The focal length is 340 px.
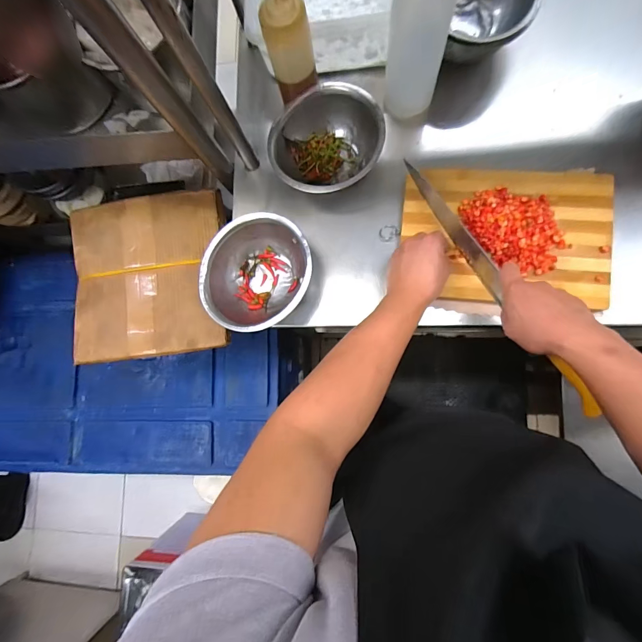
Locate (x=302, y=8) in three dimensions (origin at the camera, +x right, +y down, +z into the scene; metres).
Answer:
(-0.024, -0.401, 0.443)

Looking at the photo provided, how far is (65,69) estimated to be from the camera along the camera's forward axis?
562 millimetres

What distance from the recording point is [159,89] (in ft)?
1.344

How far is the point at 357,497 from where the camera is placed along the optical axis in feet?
0.974

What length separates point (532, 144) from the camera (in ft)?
1.832

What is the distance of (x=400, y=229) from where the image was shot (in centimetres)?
55.3

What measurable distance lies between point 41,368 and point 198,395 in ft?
1.468

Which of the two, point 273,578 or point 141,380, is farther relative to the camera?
point 141,380

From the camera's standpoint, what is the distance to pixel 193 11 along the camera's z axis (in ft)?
1.693

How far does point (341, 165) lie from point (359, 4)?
0.288 m

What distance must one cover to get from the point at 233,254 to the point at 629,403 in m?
0.520

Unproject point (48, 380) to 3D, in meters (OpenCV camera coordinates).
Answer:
(-0.733, 0.159, 0.935)

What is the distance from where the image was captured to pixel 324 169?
0.579 metres

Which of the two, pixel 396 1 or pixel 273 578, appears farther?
pixel 396 1

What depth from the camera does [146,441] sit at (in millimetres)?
898

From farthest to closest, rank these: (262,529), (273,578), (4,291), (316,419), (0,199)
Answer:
(4,291), (0,199), (316,419), (262,529), (273,578)

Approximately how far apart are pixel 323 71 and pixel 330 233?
282 mm

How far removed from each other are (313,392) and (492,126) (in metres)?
0.543

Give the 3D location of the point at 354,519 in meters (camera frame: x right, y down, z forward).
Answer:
(0.026, 0.155, 0.269)

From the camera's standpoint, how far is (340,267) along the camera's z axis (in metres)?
0.572

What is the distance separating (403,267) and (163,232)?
449 mm

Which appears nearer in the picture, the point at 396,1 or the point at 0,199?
the point at 396,1

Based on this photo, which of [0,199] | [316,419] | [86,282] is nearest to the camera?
[316,419]
